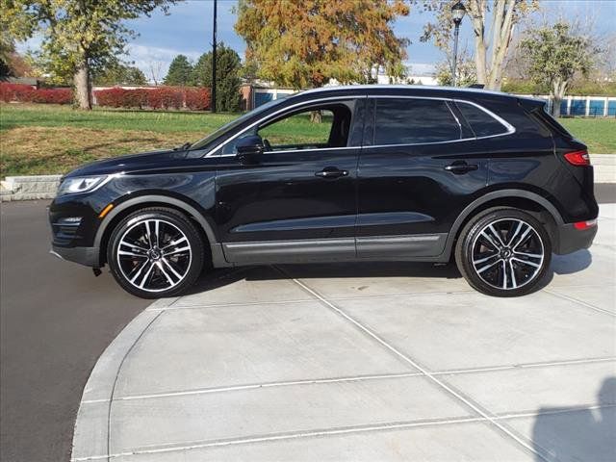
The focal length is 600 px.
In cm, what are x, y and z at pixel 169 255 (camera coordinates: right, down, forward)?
(-120, 21, 523)

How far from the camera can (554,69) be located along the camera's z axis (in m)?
59.8

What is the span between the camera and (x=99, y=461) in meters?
2.87

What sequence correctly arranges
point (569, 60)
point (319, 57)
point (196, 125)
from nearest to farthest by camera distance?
point (196, 125)
point (319, 57)
point (569, 60)

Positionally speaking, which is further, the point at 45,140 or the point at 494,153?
the point at 45,140

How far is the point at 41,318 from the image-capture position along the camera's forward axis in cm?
497

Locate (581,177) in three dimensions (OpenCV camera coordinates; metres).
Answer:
(2.42, -0.47, 5.30)

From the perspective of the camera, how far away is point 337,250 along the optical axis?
17.1 feet

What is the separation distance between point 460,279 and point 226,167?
252cm

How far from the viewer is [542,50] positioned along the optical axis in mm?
59938

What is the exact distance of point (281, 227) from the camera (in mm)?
5160

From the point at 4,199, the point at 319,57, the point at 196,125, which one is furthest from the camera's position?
the point at 319,57

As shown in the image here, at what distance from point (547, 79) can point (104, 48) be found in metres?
48.0

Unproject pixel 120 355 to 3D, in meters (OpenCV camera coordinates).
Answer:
(-1.28, 0.85, 4.11)

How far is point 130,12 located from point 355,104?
95.8 feet

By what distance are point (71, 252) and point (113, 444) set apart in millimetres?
2622

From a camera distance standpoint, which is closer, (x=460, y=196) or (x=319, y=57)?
(x=460, y=196)

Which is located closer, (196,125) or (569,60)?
(196,125)

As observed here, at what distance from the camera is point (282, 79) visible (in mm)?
35250

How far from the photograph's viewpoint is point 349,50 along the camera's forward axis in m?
35.7

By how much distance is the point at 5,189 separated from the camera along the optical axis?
1098 cm

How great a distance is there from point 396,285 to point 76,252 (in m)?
2.89

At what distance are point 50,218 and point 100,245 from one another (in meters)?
0.57
